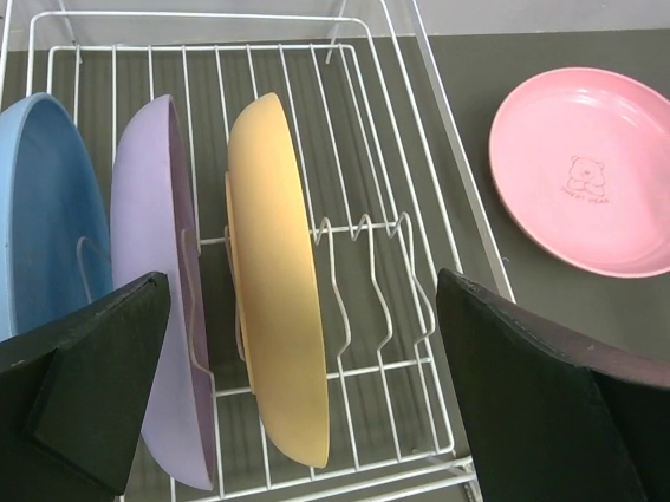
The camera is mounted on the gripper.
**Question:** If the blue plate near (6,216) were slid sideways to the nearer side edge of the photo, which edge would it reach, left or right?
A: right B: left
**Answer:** B

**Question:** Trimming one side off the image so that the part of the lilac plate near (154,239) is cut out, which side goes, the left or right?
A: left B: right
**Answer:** A

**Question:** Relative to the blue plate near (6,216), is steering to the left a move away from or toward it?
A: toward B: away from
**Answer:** A

